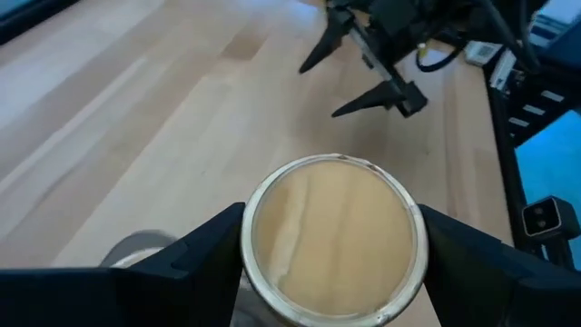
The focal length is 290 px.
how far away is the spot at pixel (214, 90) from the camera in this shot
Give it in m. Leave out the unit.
0.417
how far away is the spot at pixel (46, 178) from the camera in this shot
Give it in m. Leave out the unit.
0.299
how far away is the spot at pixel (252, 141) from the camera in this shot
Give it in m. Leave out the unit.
0.381
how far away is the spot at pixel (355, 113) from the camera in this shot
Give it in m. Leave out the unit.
0.451
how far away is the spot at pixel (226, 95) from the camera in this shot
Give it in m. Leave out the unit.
0.416
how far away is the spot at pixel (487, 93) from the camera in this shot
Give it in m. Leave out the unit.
0.570
